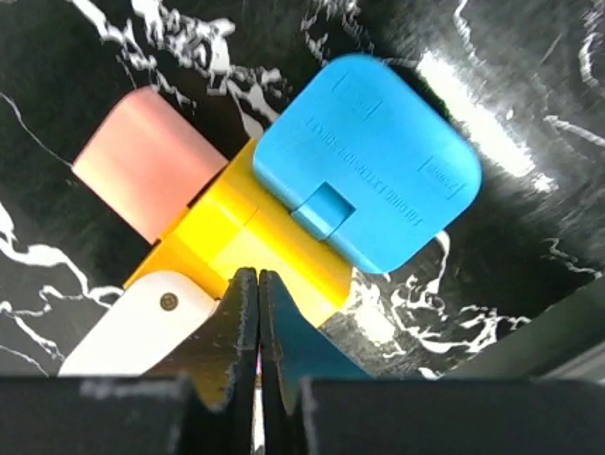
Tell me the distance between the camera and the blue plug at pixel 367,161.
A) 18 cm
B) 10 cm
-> A
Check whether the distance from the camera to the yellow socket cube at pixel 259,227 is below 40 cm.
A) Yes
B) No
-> A
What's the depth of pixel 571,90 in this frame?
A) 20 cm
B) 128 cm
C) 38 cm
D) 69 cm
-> A
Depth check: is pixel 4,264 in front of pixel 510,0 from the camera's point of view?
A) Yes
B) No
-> B
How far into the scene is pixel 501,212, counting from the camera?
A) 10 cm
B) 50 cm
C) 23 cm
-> C
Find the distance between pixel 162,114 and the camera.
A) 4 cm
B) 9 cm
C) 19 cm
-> C
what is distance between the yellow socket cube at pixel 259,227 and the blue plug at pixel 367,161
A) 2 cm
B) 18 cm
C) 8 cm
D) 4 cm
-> D
